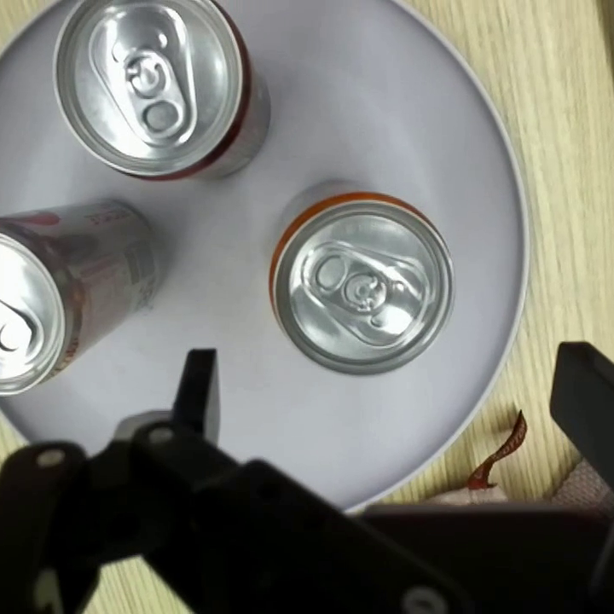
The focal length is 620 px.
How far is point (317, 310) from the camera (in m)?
0.189
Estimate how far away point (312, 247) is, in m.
0.184
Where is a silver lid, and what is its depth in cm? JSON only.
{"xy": [151, 60], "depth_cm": 17.4}
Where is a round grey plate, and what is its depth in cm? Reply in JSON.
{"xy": [386, 124], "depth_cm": 27.3}
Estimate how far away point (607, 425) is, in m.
0.133
